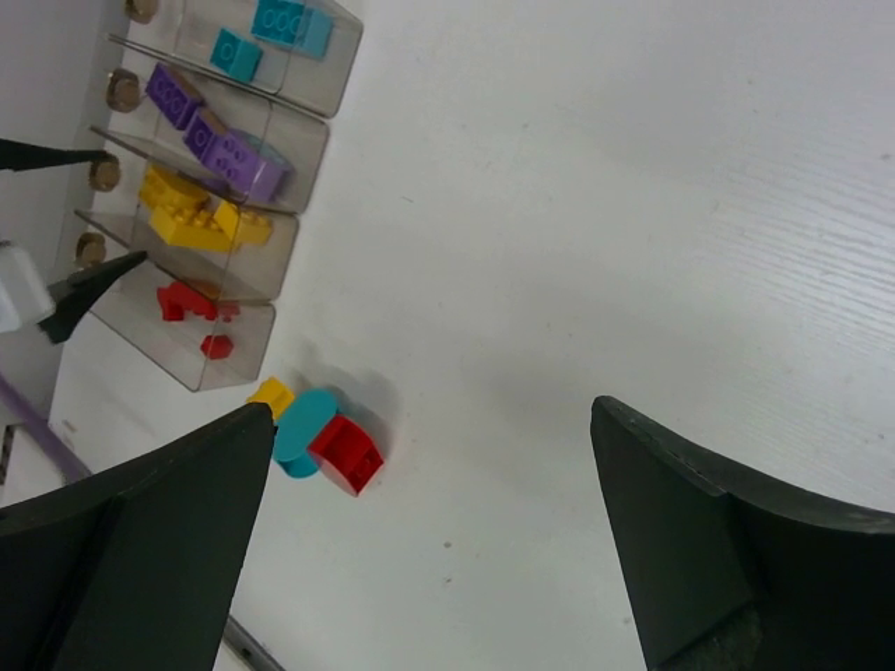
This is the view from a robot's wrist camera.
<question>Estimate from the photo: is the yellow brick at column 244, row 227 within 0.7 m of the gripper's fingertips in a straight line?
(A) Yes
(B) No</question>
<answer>(A) Yes</answer>
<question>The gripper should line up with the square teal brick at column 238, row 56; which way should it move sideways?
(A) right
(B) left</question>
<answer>(B) left</answer>
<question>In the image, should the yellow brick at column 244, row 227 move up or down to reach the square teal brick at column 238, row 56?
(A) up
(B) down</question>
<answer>(A) up</answer>
